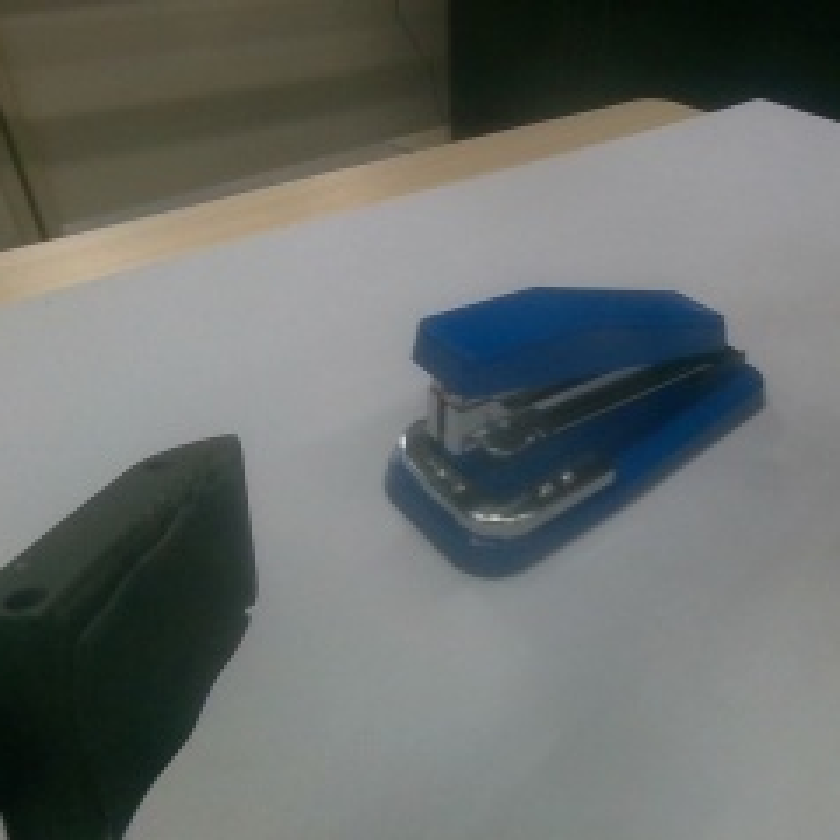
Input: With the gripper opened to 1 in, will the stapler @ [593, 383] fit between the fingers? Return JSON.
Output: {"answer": false}
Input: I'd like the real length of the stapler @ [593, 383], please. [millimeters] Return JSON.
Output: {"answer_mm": 114}
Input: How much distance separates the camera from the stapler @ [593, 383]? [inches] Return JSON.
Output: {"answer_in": 9.0}
